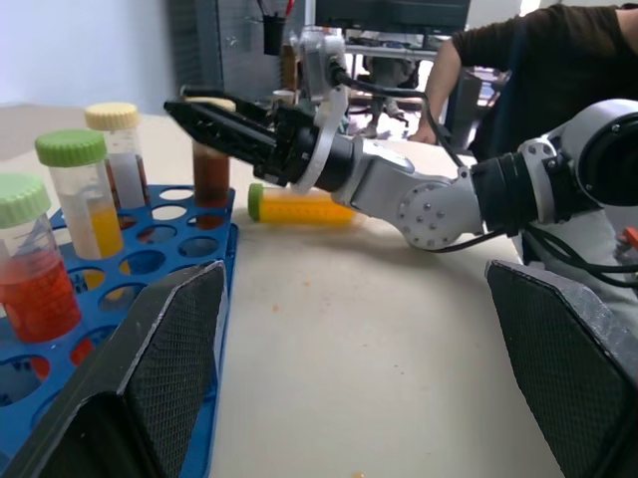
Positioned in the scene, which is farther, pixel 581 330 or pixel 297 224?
pixel 297 224

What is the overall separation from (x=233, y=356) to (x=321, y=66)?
20.0 centimetres

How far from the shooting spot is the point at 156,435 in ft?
0.208

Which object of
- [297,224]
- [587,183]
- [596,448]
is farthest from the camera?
[297,224]

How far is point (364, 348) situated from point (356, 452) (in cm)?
7.0

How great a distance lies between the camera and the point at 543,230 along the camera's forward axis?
1.026 ft

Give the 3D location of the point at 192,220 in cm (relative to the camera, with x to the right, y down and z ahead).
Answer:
(-9.5, -1.6, 29.8)

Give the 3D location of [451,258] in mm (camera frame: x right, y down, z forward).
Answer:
(118, 15, 346)

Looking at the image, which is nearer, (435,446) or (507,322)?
(507,322)

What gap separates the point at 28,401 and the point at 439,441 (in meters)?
0.187

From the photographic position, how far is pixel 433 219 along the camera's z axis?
309mm

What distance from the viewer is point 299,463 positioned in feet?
0.605

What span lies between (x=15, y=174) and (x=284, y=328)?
6.62 inches

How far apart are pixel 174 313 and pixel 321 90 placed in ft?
0.776

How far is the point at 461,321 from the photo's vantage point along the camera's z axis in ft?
0.904

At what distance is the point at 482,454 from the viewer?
0.632ft

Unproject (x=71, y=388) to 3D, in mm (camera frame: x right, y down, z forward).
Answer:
(-37, 22, 58)

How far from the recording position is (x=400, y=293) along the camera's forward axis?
300mm

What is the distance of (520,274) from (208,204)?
262 millimetres

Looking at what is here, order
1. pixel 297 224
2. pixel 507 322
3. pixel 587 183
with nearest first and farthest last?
1. pixel 507 322
2. pixel 587 183
3. pixel 297 224

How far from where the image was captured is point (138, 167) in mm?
295

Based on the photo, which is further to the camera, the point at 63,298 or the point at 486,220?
the point at 486,220

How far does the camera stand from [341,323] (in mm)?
269
